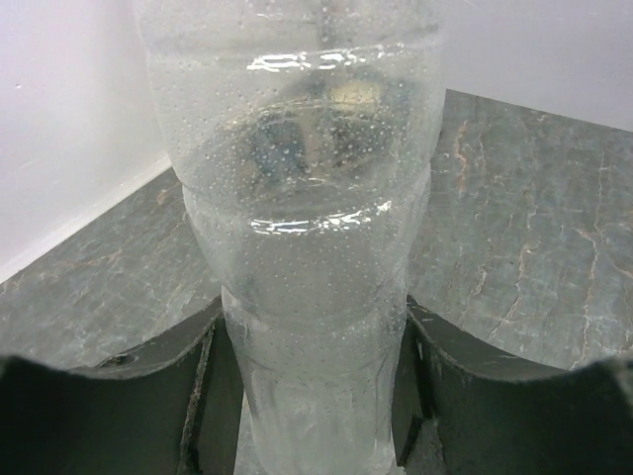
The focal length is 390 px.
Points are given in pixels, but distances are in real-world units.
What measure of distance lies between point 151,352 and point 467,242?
0.45m

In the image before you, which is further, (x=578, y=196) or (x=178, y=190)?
(x=178, y=190)

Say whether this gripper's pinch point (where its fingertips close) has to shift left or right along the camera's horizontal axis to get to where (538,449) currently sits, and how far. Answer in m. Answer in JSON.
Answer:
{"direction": "right", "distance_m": 0.029}

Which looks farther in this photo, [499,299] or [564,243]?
[564,243]

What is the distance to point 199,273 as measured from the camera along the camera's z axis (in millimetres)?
500

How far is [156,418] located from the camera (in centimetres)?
6.2

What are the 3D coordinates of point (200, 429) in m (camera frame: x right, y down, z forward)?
(-0.027, 0.042, 0.084)

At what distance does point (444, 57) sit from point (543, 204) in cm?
37.1

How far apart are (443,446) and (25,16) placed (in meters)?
0.63

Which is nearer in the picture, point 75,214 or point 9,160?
point 9,160

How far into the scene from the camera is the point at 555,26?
592mm

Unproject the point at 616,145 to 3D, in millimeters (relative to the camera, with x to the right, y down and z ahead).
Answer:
(430, -136, 561)

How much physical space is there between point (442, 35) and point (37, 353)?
2.588 feet

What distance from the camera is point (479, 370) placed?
0.224 feet

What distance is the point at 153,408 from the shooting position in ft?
0.20

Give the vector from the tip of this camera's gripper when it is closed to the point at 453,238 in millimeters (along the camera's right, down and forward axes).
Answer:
(166, -19, 335)

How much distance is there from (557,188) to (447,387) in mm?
543

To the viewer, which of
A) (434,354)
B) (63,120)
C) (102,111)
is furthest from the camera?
(102,111)

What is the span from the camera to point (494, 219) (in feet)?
1.64

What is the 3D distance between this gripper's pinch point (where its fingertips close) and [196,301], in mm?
360

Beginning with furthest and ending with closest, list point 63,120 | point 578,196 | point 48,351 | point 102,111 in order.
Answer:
1. point 102,111
2. point 63,120
3. point 578,196
4. point 48,351

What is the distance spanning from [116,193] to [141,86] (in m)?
0.18

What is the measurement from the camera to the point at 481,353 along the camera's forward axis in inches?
3.15

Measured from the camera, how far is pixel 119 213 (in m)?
0.60

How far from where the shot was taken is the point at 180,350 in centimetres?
8.3

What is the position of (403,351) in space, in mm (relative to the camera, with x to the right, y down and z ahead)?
(23, 32, 111)

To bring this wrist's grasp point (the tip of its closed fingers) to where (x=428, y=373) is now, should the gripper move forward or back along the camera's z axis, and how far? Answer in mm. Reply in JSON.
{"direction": "back", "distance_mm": 63}
